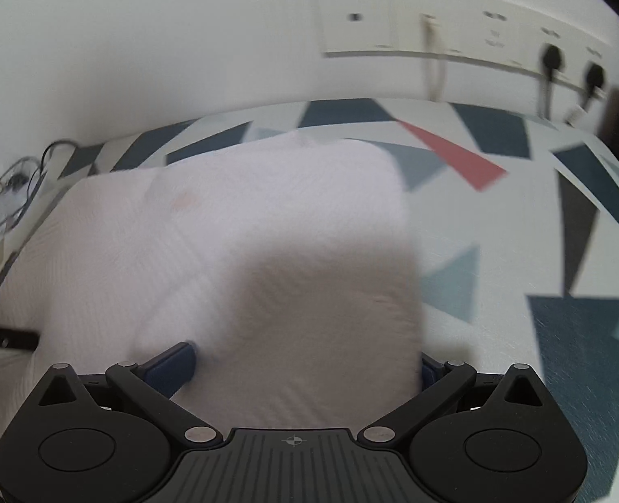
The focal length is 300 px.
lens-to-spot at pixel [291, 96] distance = 37.7 cm
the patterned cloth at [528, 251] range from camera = 18.9 cm
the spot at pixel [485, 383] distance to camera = 7.7 cm
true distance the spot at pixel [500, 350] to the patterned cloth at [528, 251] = 8.9 cm
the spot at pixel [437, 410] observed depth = 6.4 cm
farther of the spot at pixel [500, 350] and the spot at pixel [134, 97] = the spot at pixel [134, 97]
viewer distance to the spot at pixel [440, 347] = 15.6 cm
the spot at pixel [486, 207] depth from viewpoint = 21.5 cm
